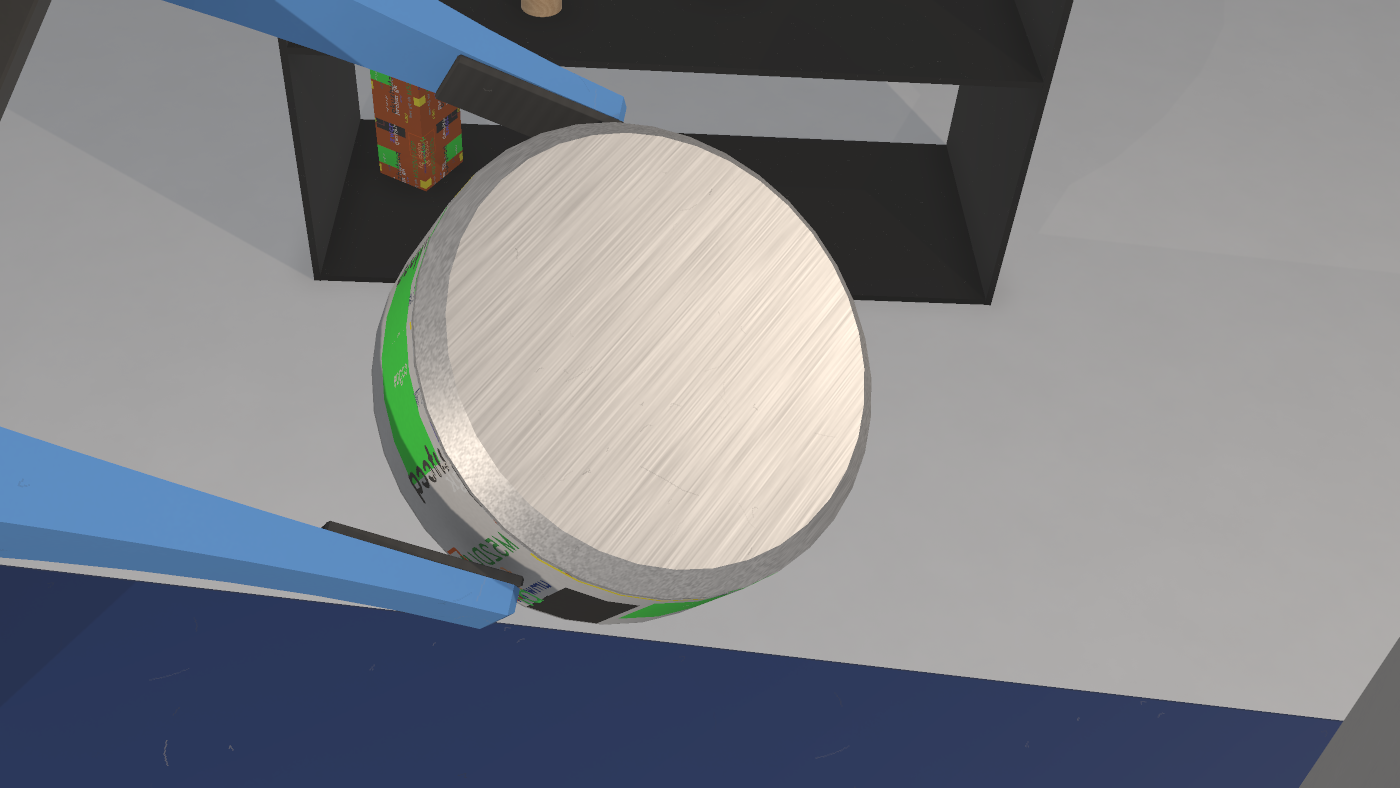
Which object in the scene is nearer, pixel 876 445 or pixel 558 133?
pixel 558 133

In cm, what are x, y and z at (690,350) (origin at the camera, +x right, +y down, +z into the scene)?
(-0.2, -0.7, 24.5)

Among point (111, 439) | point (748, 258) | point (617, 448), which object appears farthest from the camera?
point (111, 439)

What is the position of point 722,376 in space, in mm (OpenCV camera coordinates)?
(4, -3, 246)

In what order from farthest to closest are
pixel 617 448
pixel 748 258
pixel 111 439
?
pixel 111 439 → pixel 748 258 → pixel 617 448

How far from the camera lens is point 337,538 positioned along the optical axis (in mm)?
219

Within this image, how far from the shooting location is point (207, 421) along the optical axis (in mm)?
1396

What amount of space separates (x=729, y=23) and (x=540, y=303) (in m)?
1.263

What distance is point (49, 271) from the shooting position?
60.49 inches

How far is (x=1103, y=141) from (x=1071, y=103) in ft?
0.293

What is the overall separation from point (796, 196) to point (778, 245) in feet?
4.823

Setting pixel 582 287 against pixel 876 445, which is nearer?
pixel 582 287

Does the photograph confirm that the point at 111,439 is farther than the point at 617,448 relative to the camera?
Yes

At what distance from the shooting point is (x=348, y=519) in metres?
1.320

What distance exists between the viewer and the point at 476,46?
0.836ft

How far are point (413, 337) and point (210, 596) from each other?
0.805 feet

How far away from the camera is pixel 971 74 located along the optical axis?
4.616 ft

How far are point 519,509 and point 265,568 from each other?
0.126 ft

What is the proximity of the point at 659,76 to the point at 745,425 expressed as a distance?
170.2 cm

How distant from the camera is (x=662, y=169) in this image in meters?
0.253

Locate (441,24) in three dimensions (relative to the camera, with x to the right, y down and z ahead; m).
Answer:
(-0.045, -0.064, 0.252)

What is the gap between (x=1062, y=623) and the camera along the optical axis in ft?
4.230

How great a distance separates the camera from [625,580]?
0.230 metres
